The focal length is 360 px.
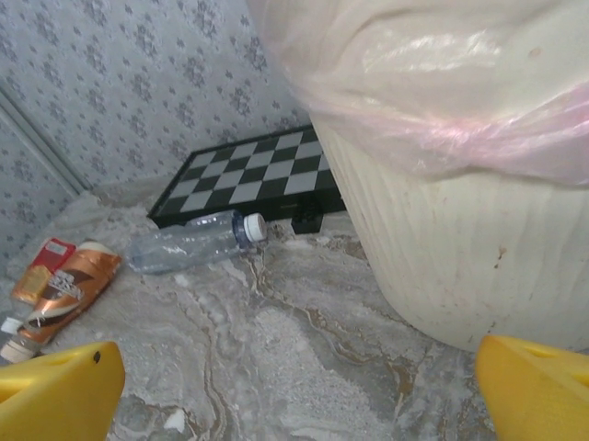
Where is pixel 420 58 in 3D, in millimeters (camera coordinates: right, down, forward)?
(44, -57, 125)

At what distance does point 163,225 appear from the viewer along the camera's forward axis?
525mm

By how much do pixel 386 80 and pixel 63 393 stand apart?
0.138 metres

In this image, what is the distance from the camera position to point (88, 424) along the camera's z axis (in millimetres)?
79

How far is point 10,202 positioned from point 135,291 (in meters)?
0.462

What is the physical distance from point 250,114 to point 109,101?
27.9cm

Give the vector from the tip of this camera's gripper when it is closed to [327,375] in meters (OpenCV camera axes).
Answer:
(0.025, 0.094, 0.206)

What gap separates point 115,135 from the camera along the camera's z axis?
720mm

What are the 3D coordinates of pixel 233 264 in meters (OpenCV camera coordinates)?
(-0.077, 0.054, 0.446)

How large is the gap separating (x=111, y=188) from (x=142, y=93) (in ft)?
0.778

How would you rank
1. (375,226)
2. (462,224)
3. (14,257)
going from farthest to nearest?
(14,257)
(375,226)
(462,224)

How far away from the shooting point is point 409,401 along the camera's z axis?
264 mm

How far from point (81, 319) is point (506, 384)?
50.9 cm

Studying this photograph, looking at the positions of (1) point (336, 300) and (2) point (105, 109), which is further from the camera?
(2) point (105, 109)

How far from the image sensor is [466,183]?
0.159 m

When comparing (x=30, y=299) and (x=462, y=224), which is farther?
(x=30, y=299)

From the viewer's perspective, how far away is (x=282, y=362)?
32.2cm

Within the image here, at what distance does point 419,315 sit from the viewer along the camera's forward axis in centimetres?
27.7

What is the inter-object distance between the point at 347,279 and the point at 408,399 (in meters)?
0.130

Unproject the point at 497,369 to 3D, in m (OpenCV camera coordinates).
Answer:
(0.048, 0.036, 0.085)

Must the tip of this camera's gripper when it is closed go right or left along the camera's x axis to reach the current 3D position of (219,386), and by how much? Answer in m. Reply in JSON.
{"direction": "left", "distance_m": 0.070}

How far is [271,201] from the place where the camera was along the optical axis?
457 mm

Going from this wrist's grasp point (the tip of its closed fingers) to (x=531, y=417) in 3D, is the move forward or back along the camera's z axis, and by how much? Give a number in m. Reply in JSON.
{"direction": "back", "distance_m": 0.019}

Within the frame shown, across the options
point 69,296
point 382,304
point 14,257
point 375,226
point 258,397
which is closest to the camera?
point 375,226

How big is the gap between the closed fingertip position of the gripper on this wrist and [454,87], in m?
0.105

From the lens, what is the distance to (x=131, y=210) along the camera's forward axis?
65.3 cm

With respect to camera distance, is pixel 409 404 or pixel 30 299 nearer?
pixel 409 404
